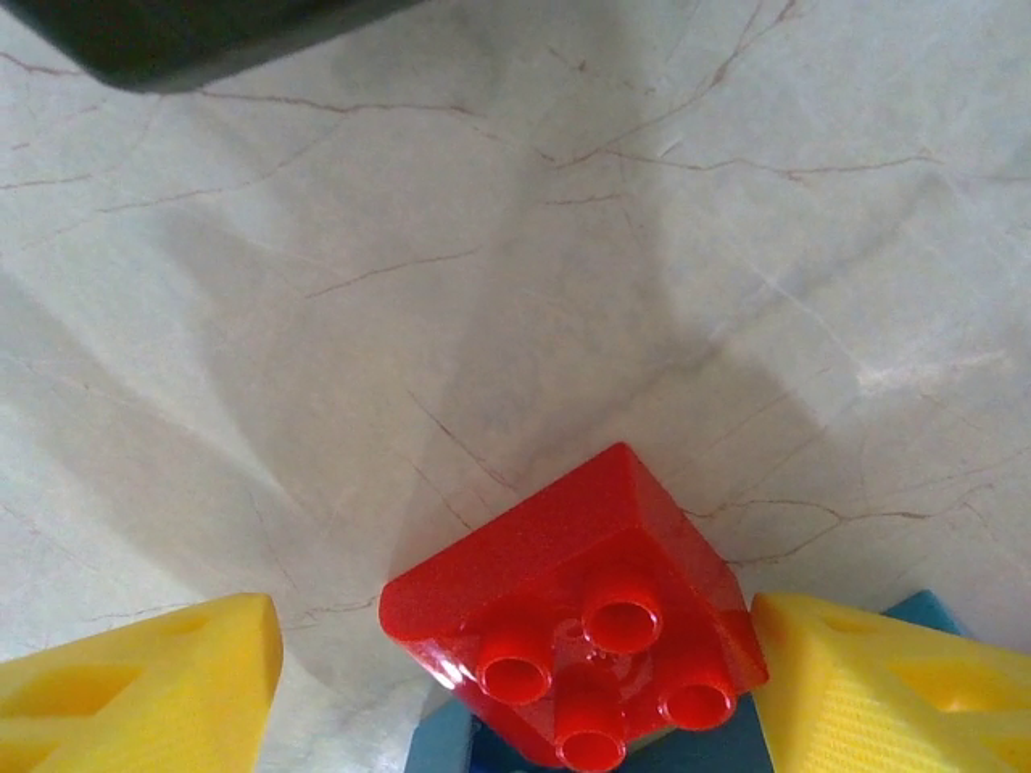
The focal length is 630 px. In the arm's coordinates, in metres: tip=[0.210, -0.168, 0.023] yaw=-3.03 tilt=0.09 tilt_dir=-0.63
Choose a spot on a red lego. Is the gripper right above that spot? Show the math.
Red lego: pixel (585, 620)
Going straight down, the gripper lands at: (511, 627)
Error right in the image ≈ 0.010 m
Error up in the image ≈ 0.013 m
Image right, in the arm's axes = (cos(yaw), sin(yaw)) = (cos(-3.03), sin(-3.03)) = (-0.994, -0.111)
Image up, in the arm's axes = (-sin(yaw), cos(yaw)) = (0.111, -0.994)
Move = error right * image right + error up * image up = 0.010 * (-0.994, -0.111) + 0.013 * (0.111, -0.994) = (-0.008, -0.014) m
Target = tip + move = (0.210, -0.168) + (-0.008, -0.014) = (0.202, -0.182) m
Distance to move = sqrt((-0.008)^2 + (-0.014)^2) = 0.016 m
Lined up (within 0.02 m)? 0.016 < 0.02, so yes
